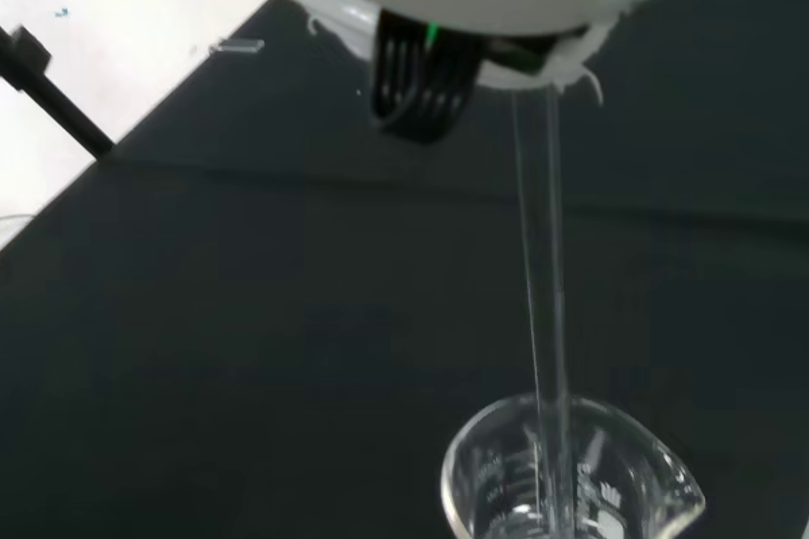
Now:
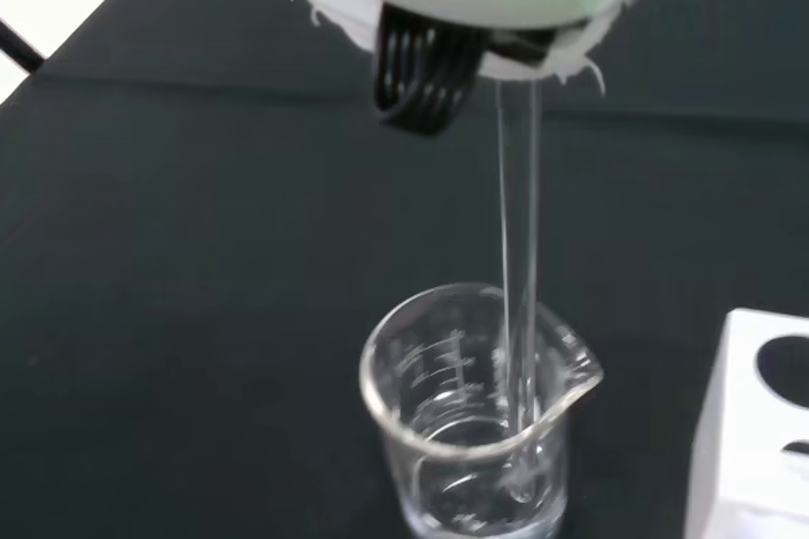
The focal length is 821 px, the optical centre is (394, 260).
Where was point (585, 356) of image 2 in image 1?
[684, 478]
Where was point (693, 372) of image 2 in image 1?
[786, 495]
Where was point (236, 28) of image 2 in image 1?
[301, 119]
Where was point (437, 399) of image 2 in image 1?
[512, 514]
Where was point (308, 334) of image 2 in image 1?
[368, 433]
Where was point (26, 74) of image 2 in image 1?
[93, 159]
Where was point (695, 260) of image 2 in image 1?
[781, 372]
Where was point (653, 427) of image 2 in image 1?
out of view
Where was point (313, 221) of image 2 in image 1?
[374, 313]
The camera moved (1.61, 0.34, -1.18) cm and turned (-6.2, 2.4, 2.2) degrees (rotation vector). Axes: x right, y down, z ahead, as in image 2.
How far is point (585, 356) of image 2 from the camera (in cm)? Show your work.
Same point in image 1: (684, 478)
Lens distortion: small
With the camera's turn undone = (684, 478) rotated by (6.2, -2.4, -2.2) degrees = (646, 373)
Shift in x = 646 − 585 = 61 px
Pixels from centre = 646 − 394 = 252 px
Depth = (focal length × move right − pixels from centre × move ahead) / shift = (821 × 1.61 − 252 × (-1.18)) / 61 = (1321.81 − (-297.36)) / 61 = 1619.17 / 61 = 26.5 cm
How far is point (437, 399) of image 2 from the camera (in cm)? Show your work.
Same point in image 1: (512, 514)
Lens distortion: small
With the camera's turn undone = (512, 514) rotated by (6.2, -2.4, -2.2) degrees = (482, 415)
Shift in x = 482 − 437 = 45 px
Pixels from centre = 482 − 394 = 88 px
Depth = (focal length × move right − pixels from centre × move ahead) / shift = (821 × 1.61 − 88 × (-1.18)) / 45 = (1321.81 − (-103.84)) / 45 = 1425.65 / 45 = 31.7 cm
